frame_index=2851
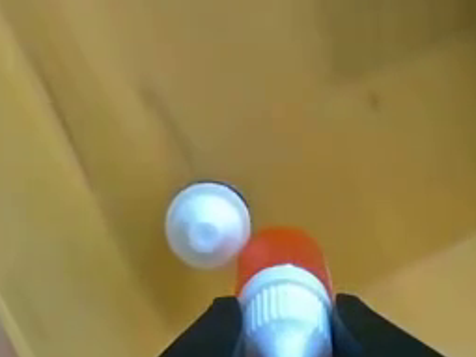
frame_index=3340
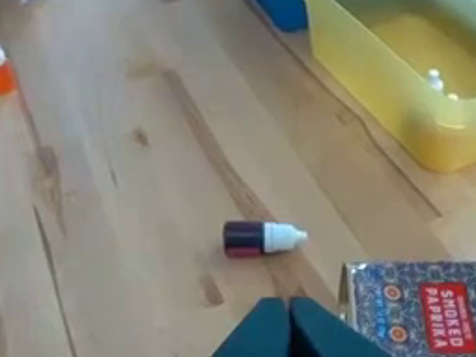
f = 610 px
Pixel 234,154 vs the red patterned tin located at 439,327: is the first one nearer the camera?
no
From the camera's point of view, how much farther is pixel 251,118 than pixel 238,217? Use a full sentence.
The depth of pixel 251,118 minus the depth of pixel 238,217 comes out to 6.6 centimetres.
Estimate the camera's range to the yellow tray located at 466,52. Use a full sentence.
The photo places the yellow tray located at 466,52 at a depth of 48.4 centimetres.
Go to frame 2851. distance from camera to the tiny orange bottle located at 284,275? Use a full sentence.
The range from the camera to the tiny orange bottle located at 284,275 is 10.0 centimetres.
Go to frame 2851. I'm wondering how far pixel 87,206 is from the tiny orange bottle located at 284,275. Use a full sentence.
distance from the tiny orange bottle located at 284,275 to pixel 87,206 is roughly 7.6 centimetres
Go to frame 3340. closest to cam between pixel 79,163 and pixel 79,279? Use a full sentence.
Of the two, pixel 79,163 and pixel 79,279, the one nearest the camera is pixel 79,279.
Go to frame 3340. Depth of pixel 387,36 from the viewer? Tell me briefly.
The distance from the camera to pixel 387,36 is 50.7 centimetres.
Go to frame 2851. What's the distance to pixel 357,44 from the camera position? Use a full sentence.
Seen from the camera, pixel 357,44 lies at a depth of 16.1 centimetres.
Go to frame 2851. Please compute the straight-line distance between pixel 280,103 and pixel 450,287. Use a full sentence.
A straight line from pixel 280,103 to pixel 450,287 would be 6.7 centimetres long.
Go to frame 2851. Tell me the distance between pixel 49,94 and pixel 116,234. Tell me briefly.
The distance from pixel 49,94 to pixel 116,234 is 4.0 centimetres.
